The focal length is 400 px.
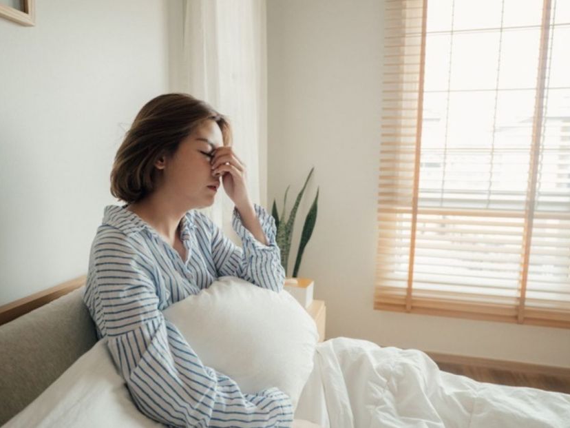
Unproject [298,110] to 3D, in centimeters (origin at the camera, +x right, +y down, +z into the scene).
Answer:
(9, -69, 271)

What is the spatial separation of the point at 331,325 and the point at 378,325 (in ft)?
1.07

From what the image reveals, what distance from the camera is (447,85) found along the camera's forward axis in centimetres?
244

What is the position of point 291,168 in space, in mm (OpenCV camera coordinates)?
(45, -312, 2762)

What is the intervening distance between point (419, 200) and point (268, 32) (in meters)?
1.49

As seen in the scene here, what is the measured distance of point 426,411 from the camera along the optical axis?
1076 mm

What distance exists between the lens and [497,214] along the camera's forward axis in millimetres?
2402

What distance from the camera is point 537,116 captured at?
2311mm

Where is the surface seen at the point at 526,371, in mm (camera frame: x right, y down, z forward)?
(1497, 978, 2498)

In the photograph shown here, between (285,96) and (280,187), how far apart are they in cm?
61

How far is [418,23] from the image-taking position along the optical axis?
2.42 meters

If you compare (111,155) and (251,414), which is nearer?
(251,414)

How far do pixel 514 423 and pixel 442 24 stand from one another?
2186 mm

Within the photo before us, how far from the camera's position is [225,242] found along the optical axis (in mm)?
1354

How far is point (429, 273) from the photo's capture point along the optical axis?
2537 mm

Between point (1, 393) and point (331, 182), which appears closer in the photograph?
point (1, 393)

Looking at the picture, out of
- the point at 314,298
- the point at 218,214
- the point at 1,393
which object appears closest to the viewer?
the point at 1,393

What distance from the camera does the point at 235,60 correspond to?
77.4 inches

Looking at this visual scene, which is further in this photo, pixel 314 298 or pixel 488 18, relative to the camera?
pixel 314 298

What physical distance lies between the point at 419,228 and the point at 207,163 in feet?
5.87

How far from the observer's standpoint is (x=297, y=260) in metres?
2.54

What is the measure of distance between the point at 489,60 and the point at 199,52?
5.60 feet

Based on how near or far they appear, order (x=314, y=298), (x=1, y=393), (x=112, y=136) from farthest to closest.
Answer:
(x=314, y=298), (x=112, y=136), (x=1, y=393)
